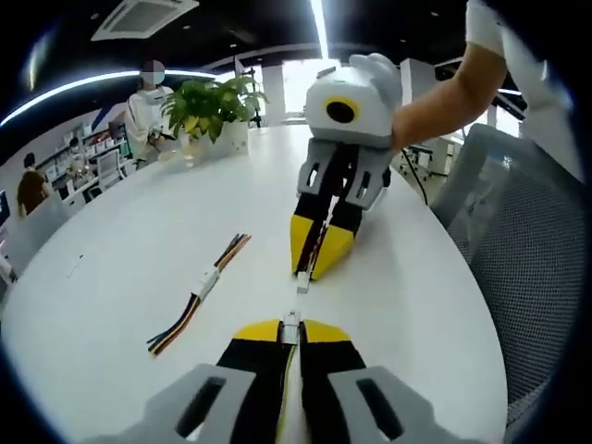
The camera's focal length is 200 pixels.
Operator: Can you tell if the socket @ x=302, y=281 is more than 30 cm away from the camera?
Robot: no
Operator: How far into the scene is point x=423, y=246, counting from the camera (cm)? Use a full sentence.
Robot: From where the picture was taken, point x=423, y=246 is about 18.8 cm away.
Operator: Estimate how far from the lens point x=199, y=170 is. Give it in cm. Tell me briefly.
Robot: The camera depth at point x=199, y=170 is 52.1 cm.
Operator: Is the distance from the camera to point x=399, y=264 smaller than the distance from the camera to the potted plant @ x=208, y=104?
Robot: yes
